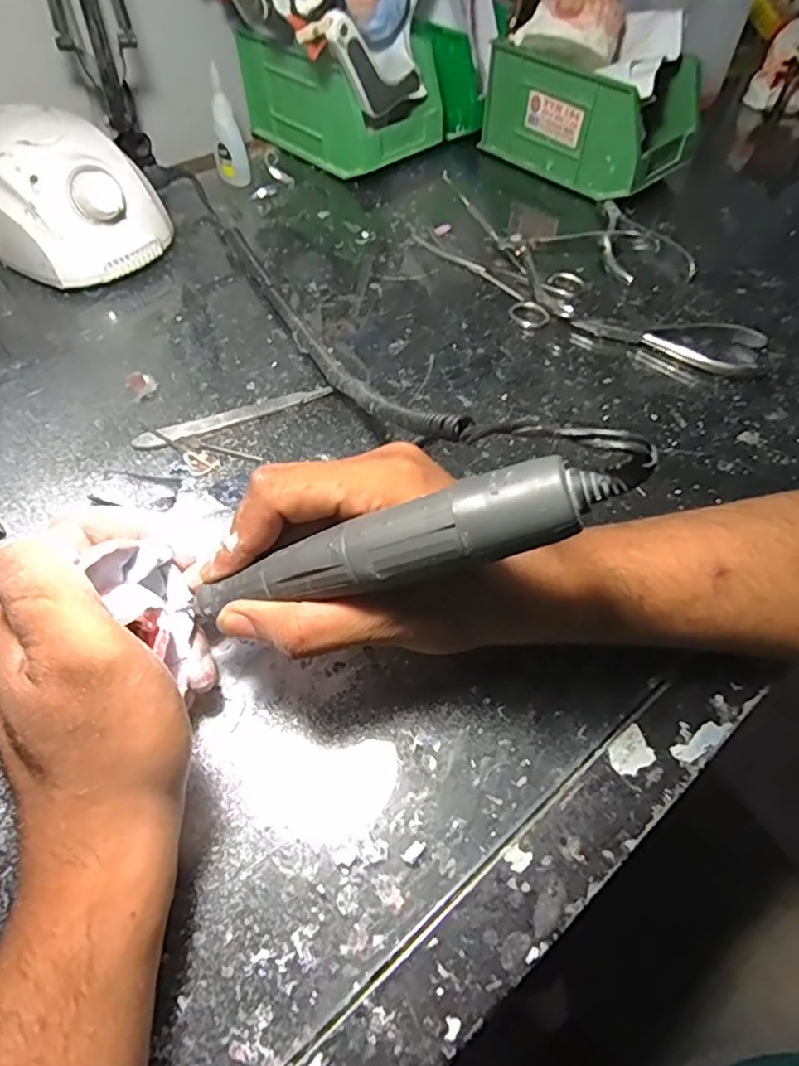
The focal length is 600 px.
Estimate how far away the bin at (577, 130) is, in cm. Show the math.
Opposite edges: (482, 121), (699, 119)
Physical size ≈ 19.4 cm
Apparent size = √((699 − 482)² + (121 − 119)²) = 217 px
Depth = focal length × physical size / apparent size = 600 × 19.4 / 217 = 53.6 cm
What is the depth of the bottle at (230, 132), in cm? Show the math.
Opposite edges: (212, 62), (238, 187)
Physical size ≈ 10.8 cm
Apparent size = √((238 − 212)² + (187 − 62)²) = 128 px
Depth = focal length × physical size / apparent size = 600 × 10.8 / 128 = 50.6 cm
